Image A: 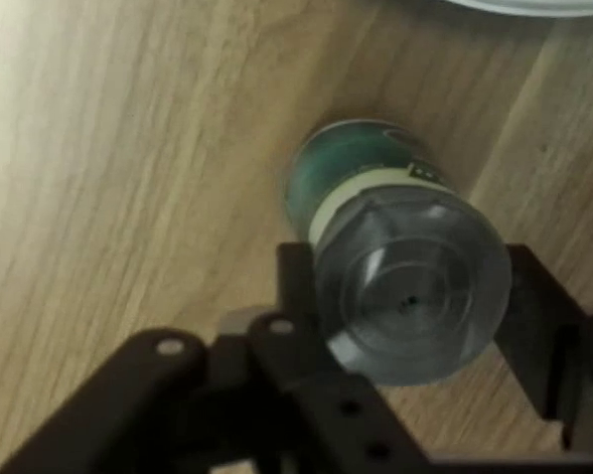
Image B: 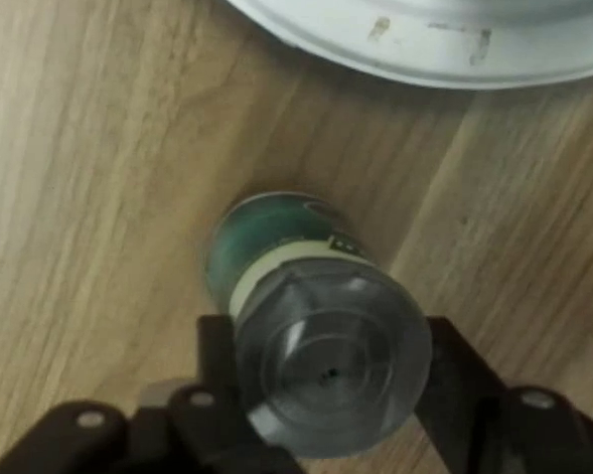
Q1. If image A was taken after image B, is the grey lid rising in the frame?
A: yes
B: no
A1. A

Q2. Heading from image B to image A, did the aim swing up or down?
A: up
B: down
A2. B

